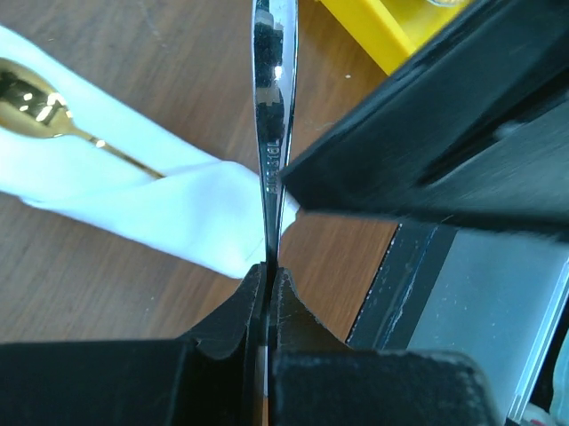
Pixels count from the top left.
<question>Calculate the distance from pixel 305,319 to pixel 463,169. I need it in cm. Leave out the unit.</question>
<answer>5.3</answer>
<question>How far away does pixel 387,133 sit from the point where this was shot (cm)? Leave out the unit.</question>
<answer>8.3</answer>
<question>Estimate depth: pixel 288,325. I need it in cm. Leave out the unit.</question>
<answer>8.3</answer>
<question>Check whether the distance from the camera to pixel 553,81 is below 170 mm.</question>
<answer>Yep.</answer>
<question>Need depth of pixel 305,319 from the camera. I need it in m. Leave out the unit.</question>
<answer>0.088</answer>
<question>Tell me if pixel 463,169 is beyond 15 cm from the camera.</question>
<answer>Nope.</answer>
